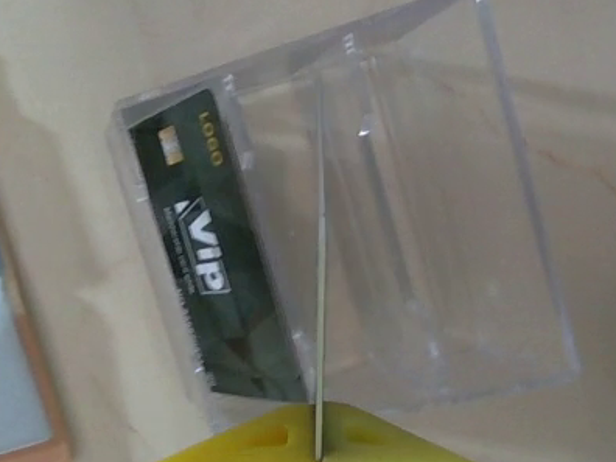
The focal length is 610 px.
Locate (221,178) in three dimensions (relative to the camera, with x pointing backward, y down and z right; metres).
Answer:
(-0.172, -0.015, -0.024)

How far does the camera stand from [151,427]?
222 mm

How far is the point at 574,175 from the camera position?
209mm

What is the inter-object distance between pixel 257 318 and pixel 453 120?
94 millimetres

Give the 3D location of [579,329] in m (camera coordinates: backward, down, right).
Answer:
(-0.216, 0.035, 0.096)

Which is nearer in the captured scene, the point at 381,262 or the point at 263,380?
the point at 263,380

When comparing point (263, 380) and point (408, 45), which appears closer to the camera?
point (263, 380)

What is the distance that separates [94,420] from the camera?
8.74 inches

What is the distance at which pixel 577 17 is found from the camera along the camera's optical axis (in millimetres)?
203

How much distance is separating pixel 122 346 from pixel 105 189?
0.184 feet

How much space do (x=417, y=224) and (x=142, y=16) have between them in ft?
0.386

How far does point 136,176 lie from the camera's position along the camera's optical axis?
21.1cm

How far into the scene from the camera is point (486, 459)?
222mm

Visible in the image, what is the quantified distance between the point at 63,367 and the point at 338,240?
0.358 ft

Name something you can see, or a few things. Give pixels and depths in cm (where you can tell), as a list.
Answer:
- dark card (196, 266): 18.9 cm
- transparent box (437, 235)

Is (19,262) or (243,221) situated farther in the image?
(19,262)

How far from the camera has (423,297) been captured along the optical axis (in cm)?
21.5

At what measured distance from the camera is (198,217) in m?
0.182
